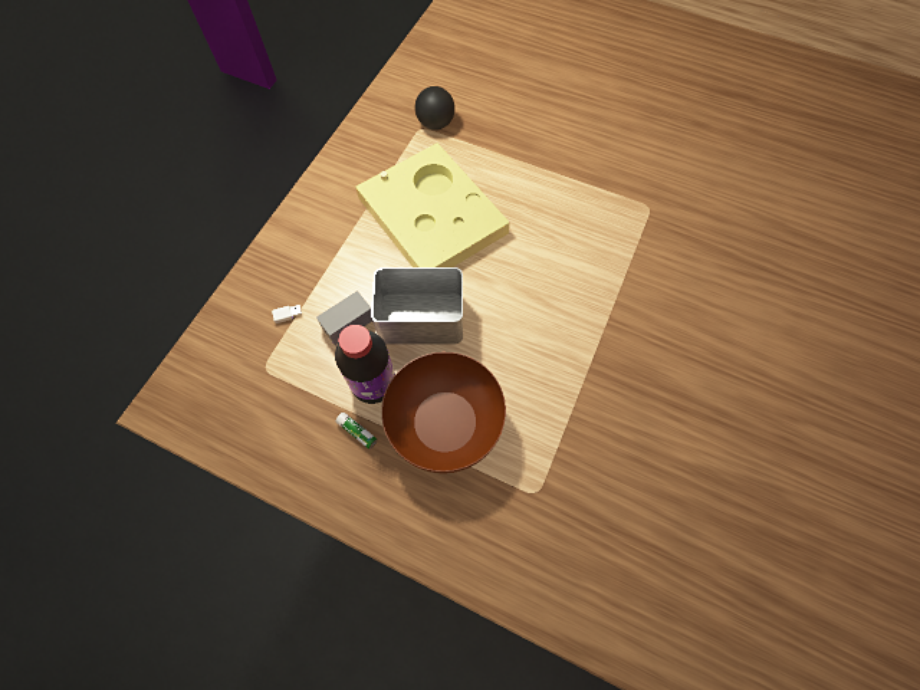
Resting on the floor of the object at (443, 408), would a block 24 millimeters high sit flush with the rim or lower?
Yes
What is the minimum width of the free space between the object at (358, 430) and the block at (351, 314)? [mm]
87
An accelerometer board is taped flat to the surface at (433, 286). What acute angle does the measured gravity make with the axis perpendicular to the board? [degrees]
89
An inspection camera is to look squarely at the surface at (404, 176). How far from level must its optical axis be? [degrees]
90
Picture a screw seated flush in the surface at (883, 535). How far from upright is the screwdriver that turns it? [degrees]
0
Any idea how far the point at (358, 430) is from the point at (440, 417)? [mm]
91
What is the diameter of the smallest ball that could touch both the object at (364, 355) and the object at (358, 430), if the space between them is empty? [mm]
22
